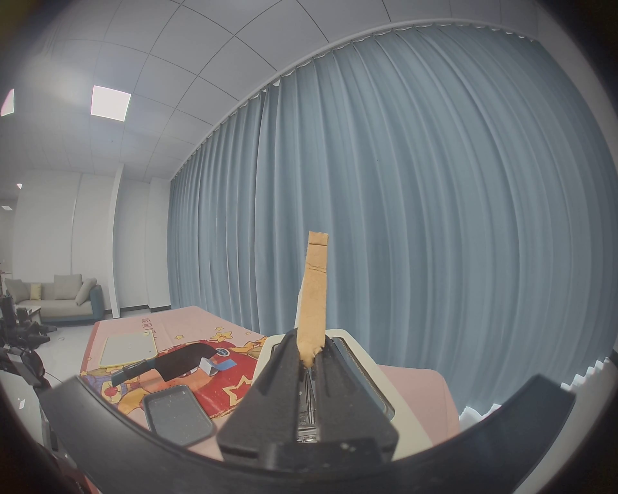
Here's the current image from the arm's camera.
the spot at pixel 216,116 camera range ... 1.66 meters
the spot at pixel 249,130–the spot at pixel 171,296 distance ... 3.37 meters
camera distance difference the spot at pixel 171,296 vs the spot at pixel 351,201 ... 1.81 meters
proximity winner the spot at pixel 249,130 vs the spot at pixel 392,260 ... the spot at pixel 392,260
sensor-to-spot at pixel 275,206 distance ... 1.15 meters
